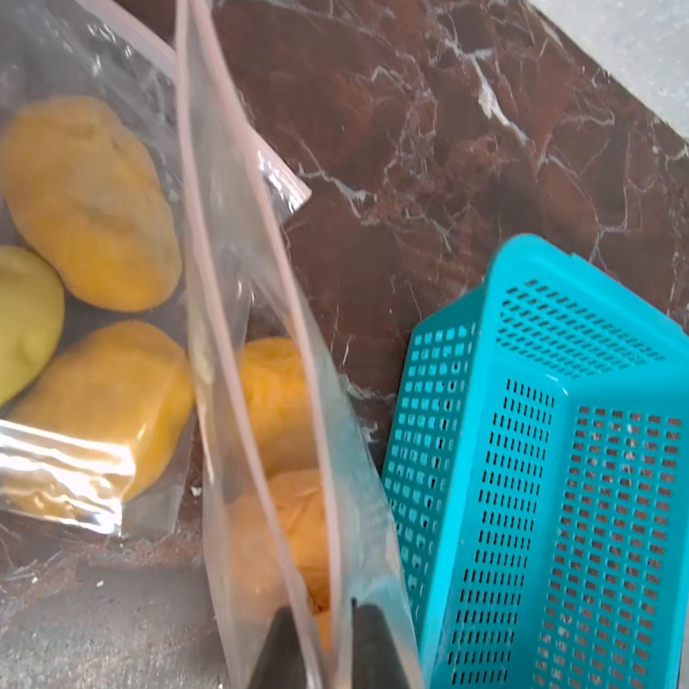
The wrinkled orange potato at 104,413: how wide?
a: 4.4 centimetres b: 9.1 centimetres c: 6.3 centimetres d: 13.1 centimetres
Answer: c
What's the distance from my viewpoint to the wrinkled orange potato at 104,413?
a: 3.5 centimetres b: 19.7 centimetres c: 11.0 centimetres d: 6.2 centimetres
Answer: b
